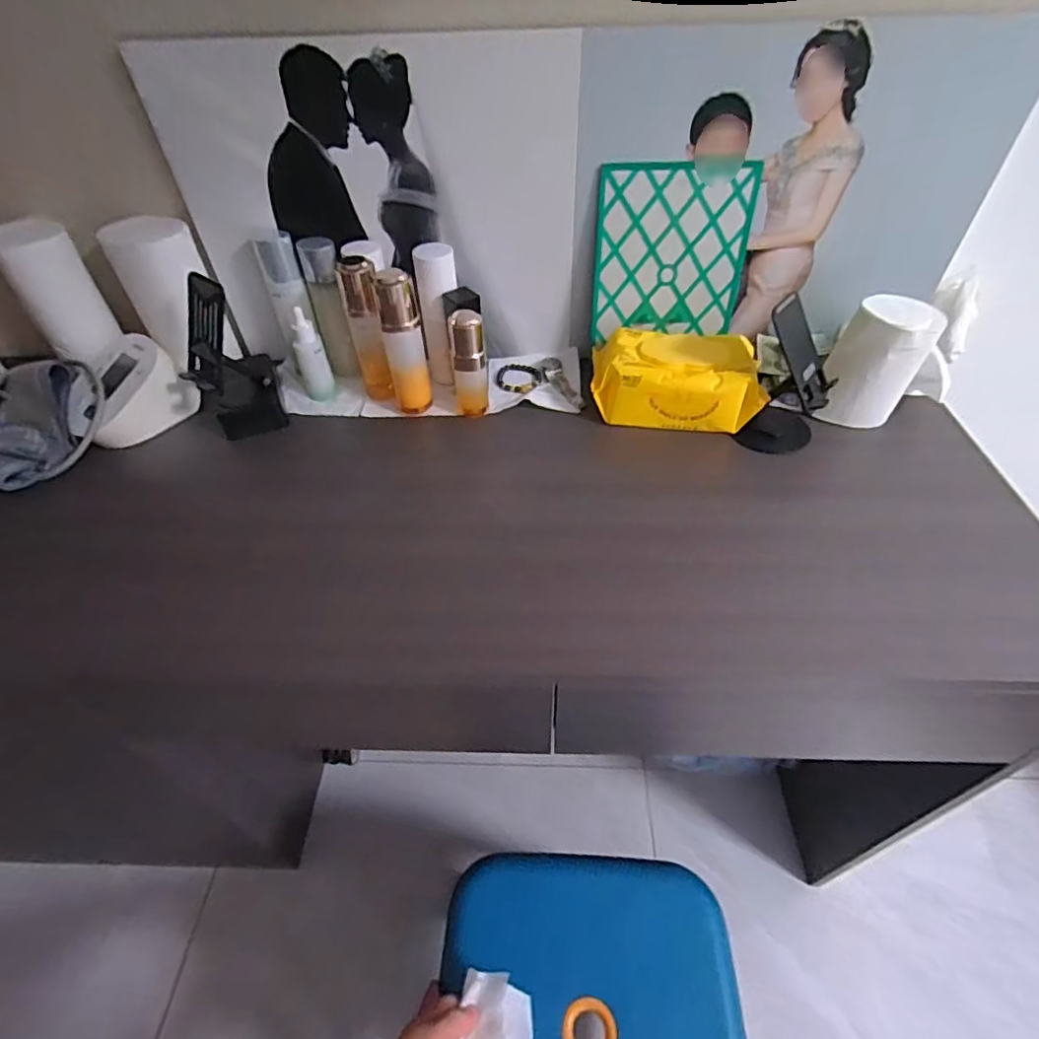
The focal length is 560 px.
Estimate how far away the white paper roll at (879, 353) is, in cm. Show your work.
Opposite edges: (915, 298), (831, 424)
True size ≈ 16.5 cm
Apparent size = √((915 − 831)² + (424 − 298)²) = 151 px
Distance = focal length × true size ÷ apparent size = 560 × 16.5 ÷ 151 = 61.2 cm
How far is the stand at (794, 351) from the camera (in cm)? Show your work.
Opposite edges: (798, 294), (750, 449)
True size ≈ 17.4 cm
Apparent size = √((798 − 750)² + (449 − 294)²) = 162 px
Distance = focal length × true size ÷ apparent size = 560 × 17.4 ÷ 162 = 60.1 cm
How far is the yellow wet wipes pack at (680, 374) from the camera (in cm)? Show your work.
Opposite edges: (590, 386), (769, 399)
True size ≈ 20.9 cm
Apparent size = √((769 − 590)² + (399 − 386)²) = 179 px
Distance = focal length × true size ÷ apparent size = 560 × 20.9 ÷ 179 = 65.4 cm
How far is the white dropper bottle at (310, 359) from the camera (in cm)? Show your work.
Opposite edges: (294, 306), (325, 400)
True size ≈ 12.0 cm
Apparent size = √((325 − 294)² + (400 − 306)²) = 99 px
Distance = focal length × true size ÷ apparent size = 560 × 12.0 ÷ 99 = 67.9 cm
